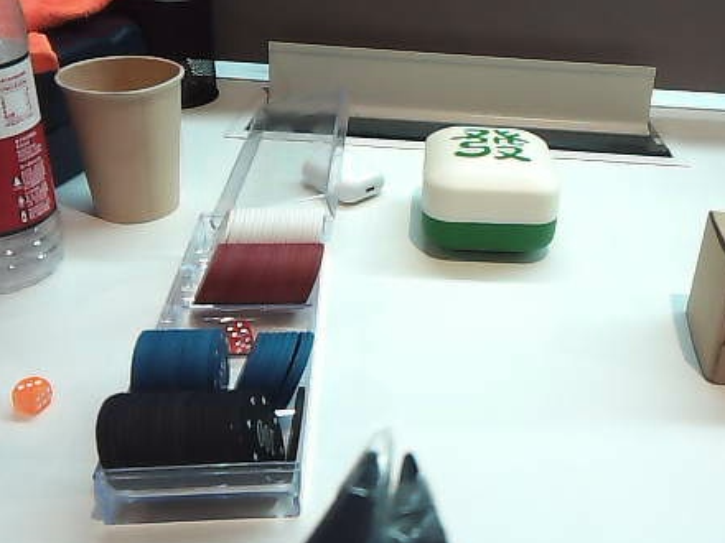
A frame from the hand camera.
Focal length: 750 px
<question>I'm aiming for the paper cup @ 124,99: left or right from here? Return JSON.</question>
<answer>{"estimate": "left"}</answer>
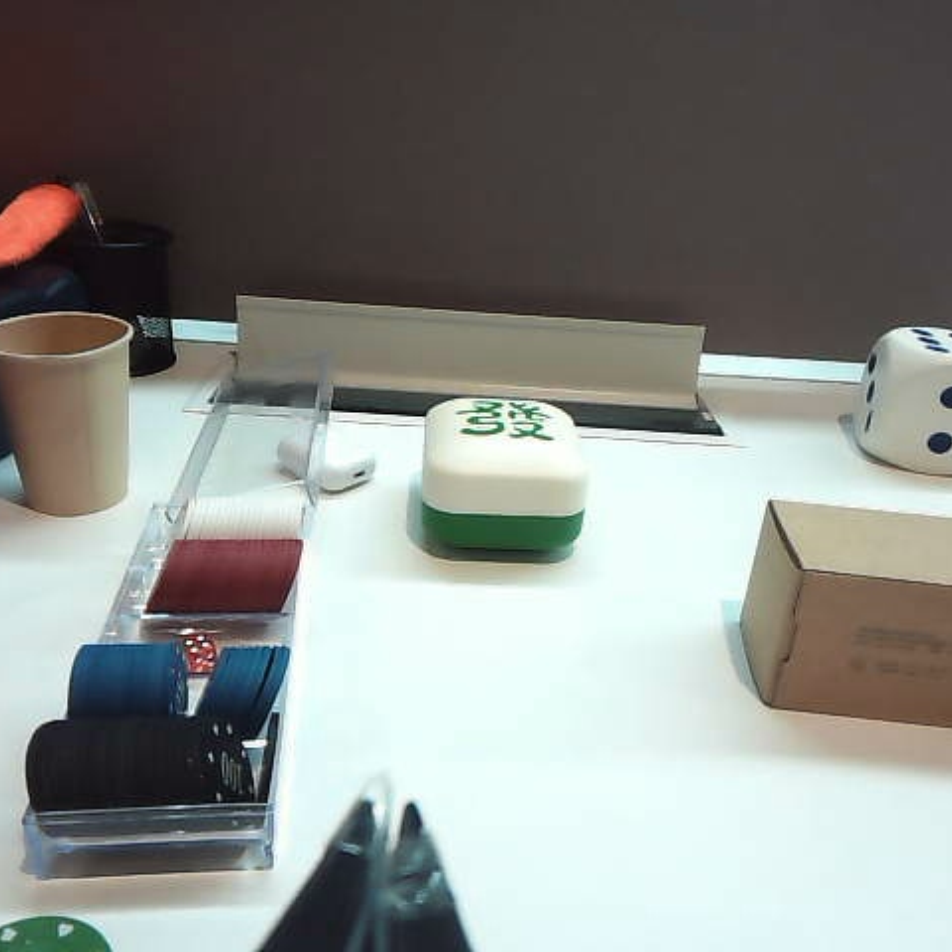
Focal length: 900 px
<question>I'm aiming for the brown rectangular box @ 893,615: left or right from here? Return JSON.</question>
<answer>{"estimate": "right"}</answer>
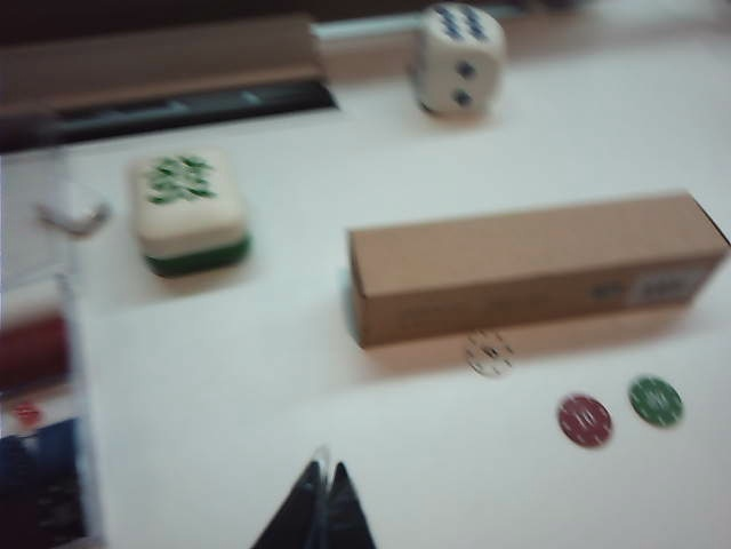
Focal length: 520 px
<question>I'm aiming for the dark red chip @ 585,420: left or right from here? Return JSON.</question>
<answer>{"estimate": "right"}</answer>
